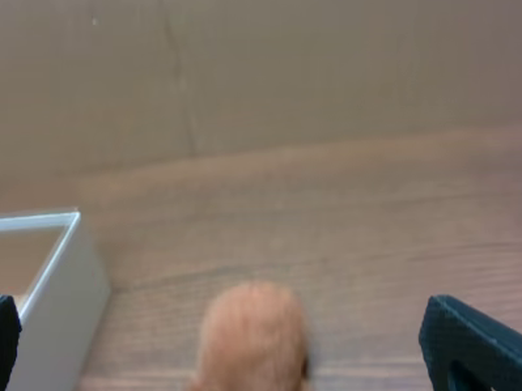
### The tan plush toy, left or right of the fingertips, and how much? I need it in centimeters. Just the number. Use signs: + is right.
2.5

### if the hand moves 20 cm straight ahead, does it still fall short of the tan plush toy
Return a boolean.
false

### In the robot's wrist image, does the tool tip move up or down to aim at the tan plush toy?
down

